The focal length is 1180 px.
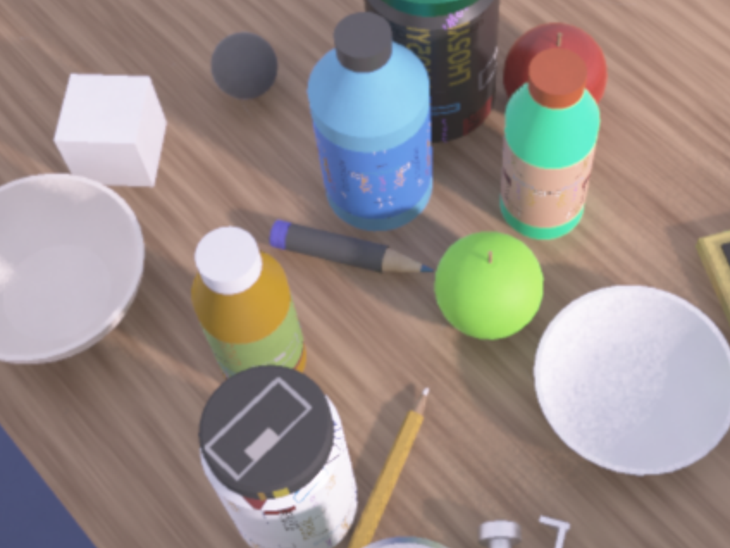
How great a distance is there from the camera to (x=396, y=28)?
2.123ft

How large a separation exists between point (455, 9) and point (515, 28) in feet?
0.528

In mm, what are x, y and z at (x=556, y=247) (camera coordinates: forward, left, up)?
(705, -116, 16)

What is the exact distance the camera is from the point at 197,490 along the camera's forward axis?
651 millimetres

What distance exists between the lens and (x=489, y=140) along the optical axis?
0.743 metres

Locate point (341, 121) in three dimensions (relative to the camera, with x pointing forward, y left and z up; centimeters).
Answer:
(62.7, 1.2, 8.1)

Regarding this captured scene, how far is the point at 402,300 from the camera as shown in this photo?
696mm

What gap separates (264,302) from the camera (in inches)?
23.26

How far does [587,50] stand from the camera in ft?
2.303

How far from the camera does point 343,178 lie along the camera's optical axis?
0.673 metres

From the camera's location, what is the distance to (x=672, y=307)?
658 mm

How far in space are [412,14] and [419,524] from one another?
27.4 centimetres

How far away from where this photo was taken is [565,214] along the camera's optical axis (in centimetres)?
68.5

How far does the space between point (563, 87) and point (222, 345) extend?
8.65 inches

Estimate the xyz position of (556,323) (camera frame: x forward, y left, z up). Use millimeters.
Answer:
(653, -107, -27)
